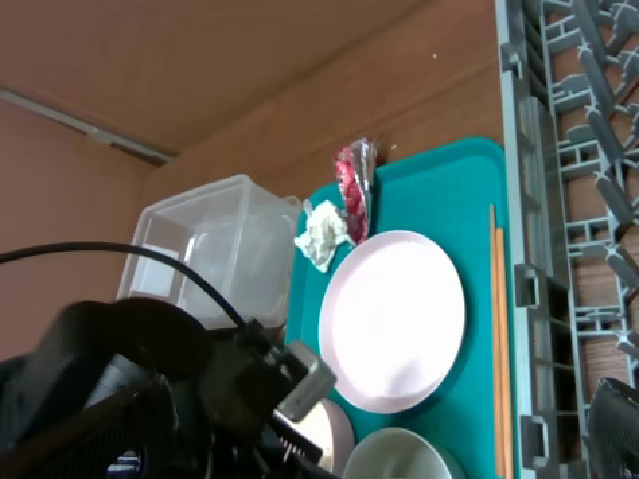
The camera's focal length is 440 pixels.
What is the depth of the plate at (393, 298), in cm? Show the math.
Physical size ≈ 18.5 cm
Edges: (392, 232), (392, 412)
Size in the image = 412 - 232 = 180 px
Distance = focal length * physical size / size in the image = 440 * 18.5 / 180 = 45.2 cm
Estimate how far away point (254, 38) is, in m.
0.66
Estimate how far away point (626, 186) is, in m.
0.35
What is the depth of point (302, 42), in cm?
66.6
